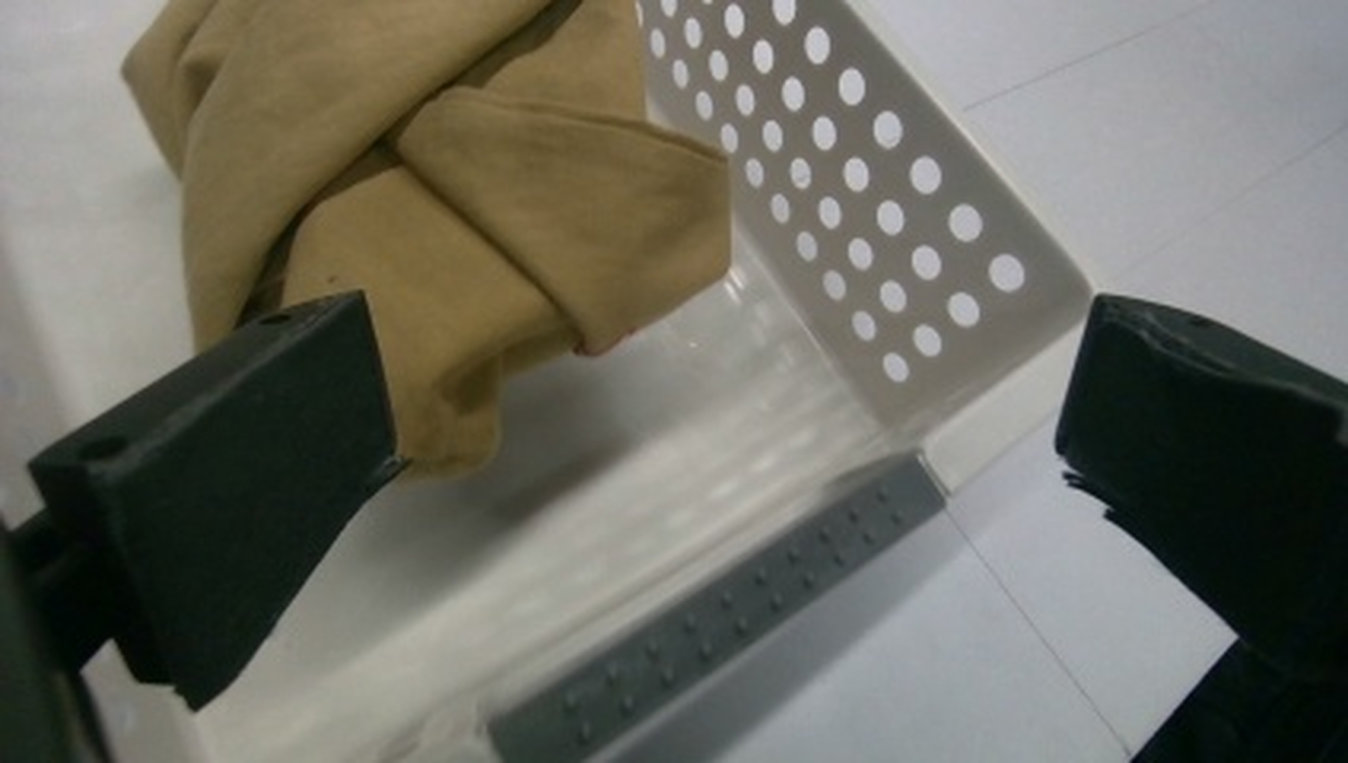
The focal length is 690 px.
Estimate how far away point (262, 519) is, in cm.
6.6
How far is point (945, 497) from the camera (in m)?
0.11
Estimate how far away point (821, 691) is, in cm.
17.8
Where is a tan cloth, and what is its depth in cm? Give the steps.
Pixel: (418, 154)
Edge pixels: (185, 236), (726, 236)
Span in the image = 726 - 185 = 541 px
True span ≈ 11.1 cm
Depth = focal length * true span / span in the image = 690 * 11.1 / 541 = 14.2 cm
